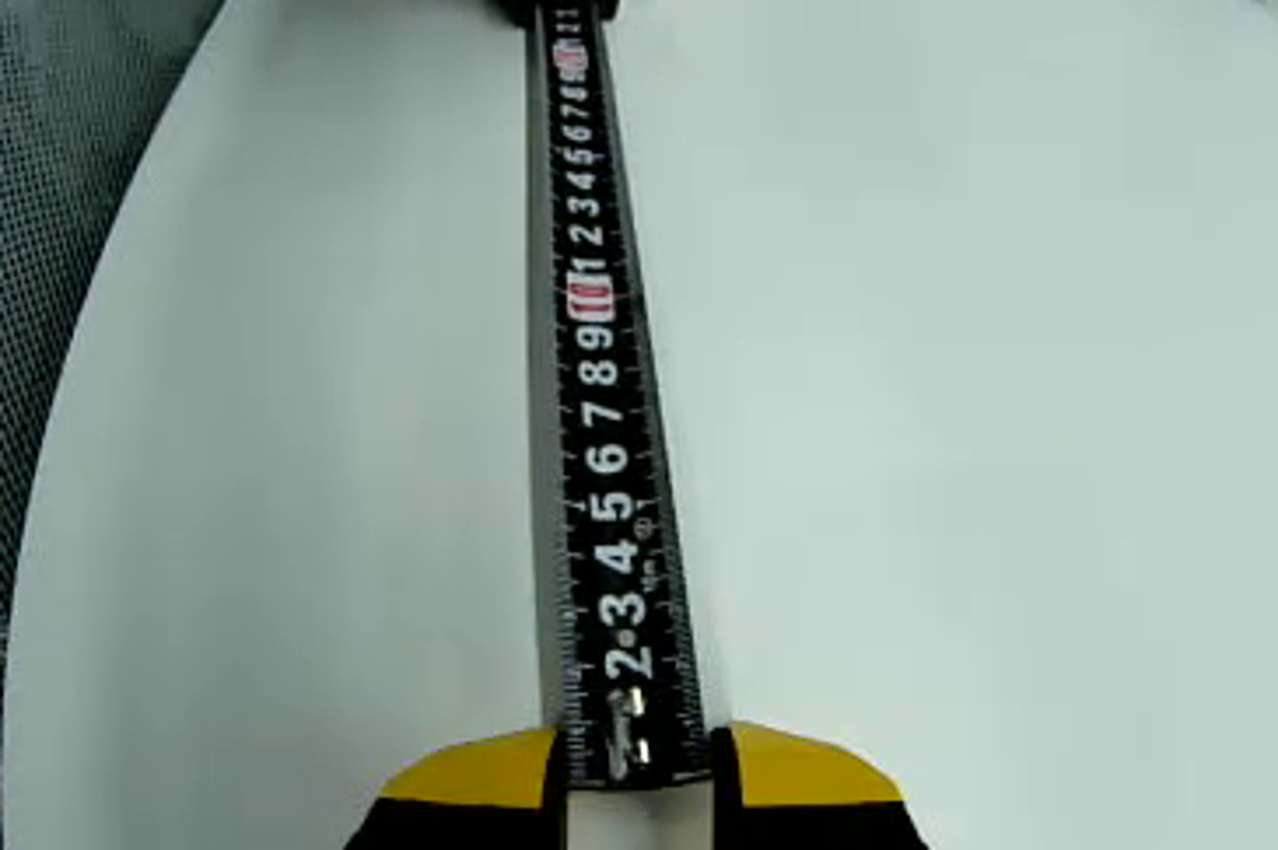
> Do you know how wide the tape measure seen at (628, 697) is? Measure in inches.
0.9in
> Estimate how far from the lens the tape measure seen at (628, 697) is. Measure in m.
0.120m
